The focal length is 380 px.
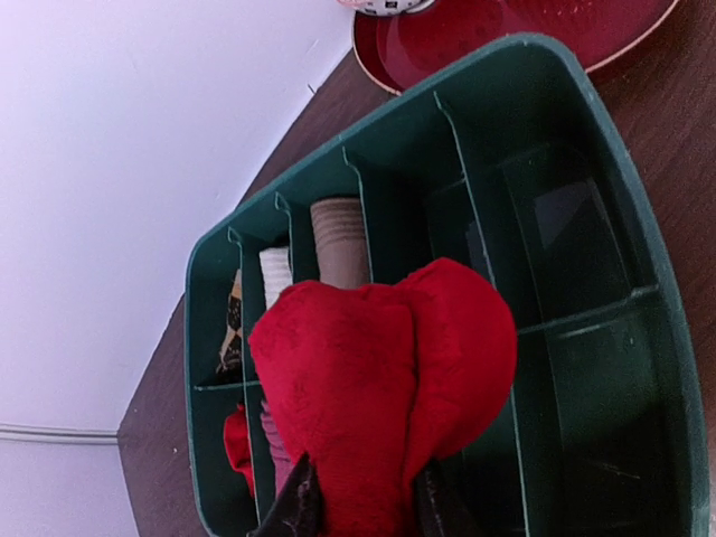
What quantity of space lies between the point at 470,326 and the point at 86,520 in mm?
909

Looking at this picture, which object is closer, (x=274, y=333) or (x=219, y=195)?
(x=274, y=333)

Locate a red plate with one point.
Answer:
(503, 27)

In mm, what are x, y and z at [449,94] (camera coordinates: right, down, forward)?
(41, -82, 166)

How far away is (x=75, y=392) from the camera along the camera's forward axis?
1.804ft

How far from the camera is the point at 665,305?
87 millimetres

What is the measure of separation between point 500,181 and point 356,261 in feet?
0.310

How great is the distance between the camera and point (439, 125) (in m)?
0.187

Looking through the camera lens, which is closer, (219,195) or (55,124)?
(55,124)

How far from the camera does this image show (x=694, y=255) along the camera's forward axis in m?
0.138

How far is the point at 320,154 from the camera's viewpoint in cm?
20.5

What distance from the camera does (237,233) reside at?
0.274m

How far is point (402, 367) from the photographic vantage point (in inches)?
3.49

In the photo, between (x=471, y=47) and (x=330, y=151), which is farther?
(x=471, y=47)

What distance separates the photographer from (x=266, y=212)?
0.827 ft

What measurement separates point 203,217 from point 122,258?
124mm

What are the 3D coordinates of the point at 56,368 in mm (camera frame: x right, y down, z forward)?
(-526, 176, 487)

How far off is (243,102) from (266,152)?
0.073 metres

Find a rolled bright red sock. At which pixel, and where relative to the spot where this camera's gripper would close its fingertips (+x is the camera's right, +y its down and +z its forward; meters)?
[380,382], offset (0.002, -0.028, -0.008)
